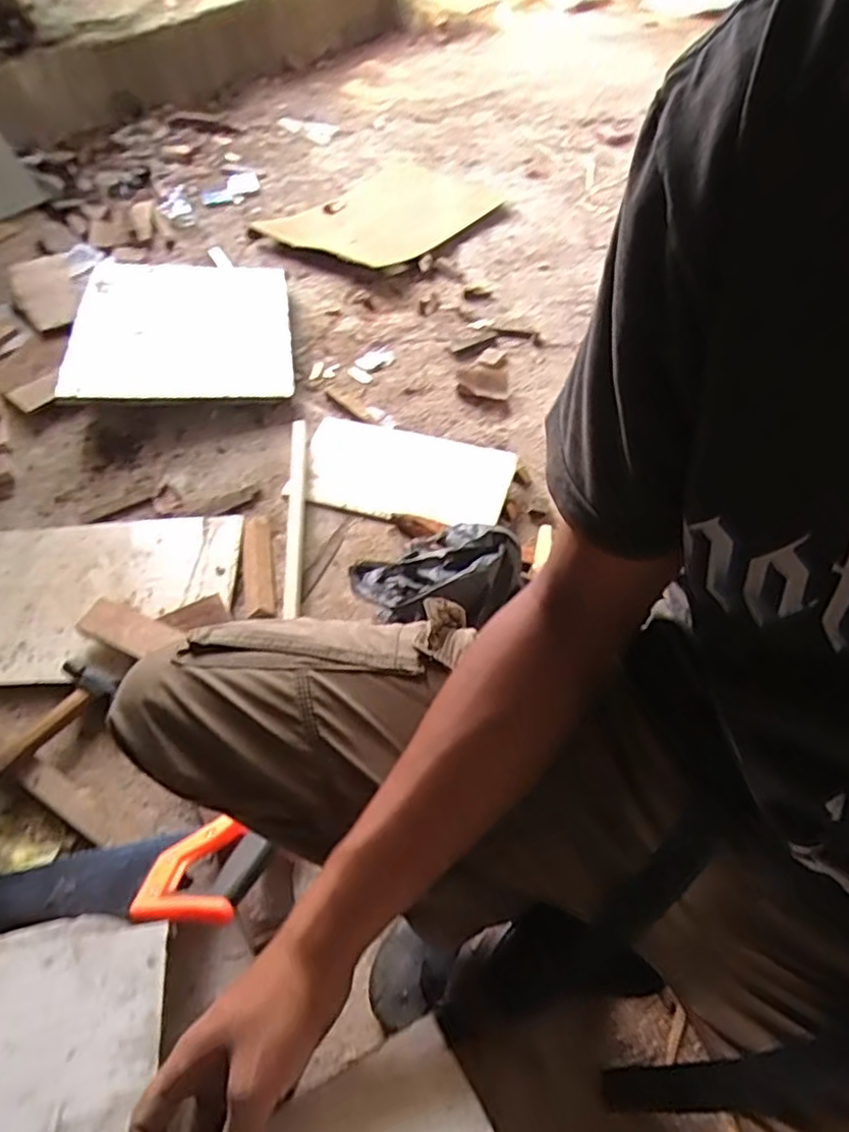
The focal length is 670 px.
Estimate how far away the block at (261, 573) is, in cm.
95.3
